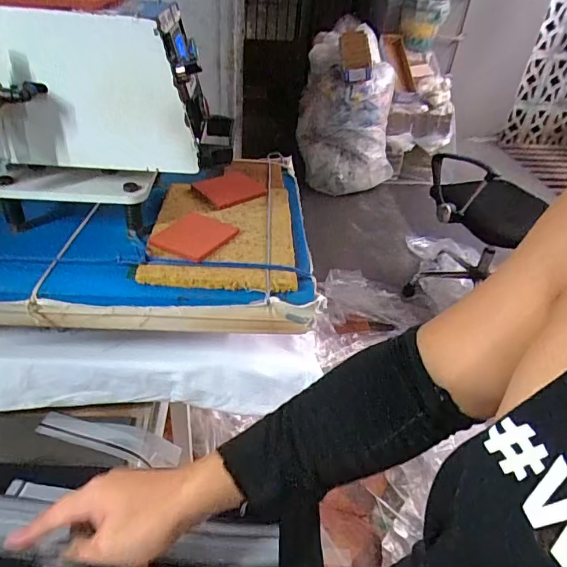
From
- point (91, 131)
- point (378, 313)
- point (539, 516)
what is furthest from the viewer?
point (378, 313)

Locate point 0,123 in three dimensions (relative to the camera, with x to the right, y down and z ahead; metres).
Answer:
(-0.289, -0.163, 0.451)

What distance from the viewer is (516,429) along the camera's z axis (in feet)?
0.69

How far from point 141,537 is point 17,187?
1.378 ft

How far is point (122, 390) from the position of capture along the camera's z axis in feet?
1.94

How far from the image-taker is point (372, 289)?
2372mm

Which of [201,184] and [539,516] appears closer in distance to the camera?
[539,516]

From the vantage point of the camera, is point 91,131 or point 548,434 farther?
point 91,131

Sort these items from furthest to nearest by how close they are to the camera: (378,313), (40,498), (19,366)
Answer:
(378,313), (19,366), (40,498)

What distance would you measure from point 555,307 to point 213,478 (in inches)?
10.42

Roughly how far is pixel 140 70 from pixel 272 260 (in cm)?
25.3

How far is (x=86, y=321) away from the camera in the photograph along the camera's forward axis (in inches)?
20.13

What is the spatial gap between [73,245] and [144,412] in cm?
25.1

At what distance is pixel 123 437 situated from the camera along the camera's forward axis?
0.59 metres

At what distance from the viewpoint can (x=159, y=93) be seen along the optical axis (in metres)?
0.47

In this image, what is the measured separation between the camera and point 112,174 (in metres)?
0.55

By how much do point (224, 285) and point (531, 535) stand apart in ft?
1.25

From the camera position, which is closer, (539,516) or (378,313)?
(539,516)

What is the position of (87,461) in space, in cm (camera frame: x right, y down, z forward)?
(-24.9, 22.6, 56.6)

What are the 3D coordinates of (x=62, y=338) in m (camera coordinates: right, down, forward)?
(-0.295, 0.073, 0.592)

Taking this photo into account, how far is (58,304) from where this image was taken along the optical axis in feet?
1.62

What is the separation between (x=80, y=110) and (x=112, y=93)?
0.140 feet

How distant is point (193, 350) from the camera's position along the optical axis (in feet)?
1.96
